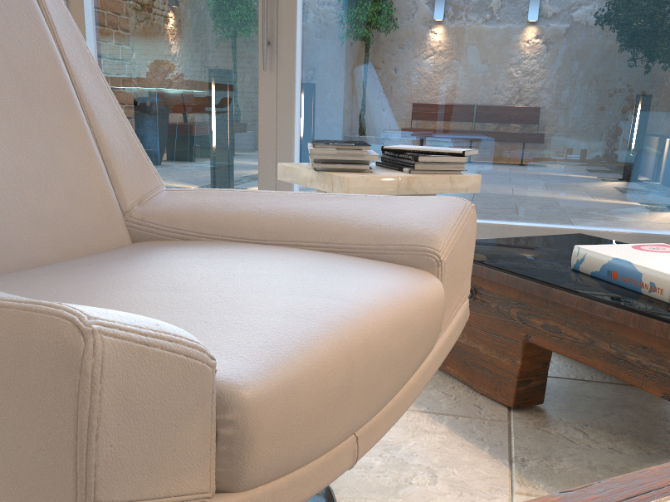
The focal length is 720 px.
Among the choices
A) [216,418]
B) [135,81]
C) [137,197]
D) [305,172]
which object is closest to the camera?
[216,418]

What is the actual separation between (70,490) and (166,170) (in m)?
3.16

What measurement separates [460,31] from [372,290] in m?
2.40

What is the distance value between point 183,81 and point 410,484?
264 cm

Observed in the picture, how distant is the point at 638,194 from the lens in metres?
3.18

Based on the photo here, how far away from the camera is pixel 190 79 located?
352cm

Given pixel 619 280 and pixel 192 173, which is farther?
pixel 192 173

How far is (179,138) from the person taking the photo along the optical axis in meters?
3.58

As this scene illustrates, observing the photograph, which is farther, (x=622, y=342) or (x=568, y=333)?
(x=568, y=333)

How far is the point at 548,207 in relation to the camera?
3.27m

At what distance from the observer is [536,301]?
165 cm

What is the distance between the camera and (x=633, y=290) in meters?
1.53

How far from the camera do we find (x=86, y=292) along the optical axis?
3.34 ft

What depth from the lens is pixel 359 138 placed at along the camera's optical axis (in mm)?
3398

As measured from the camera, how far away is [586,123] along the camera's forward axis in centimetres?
318

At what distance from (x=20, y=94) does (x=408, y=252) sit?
29.0 inches

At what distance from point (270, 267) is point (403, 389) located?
0.96ft

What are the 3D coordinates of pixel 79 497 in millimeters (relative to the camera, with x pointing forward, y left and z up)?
(577, 213, -204)

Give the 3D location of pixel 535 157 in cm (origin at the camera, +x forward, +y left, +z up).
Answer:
(325, -87, 40)

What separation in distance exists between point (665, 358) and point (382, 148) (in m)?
1.32

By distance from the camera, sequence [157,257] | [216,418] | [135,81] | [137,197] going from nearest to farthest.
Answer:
[216,418]
[157,257]
[137,197]
[135,81]

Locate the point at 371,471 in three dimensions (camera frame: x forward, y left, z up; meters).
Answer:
(1.40, -0.07, -0.44)

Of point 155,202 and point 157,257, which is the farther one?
point 155,202
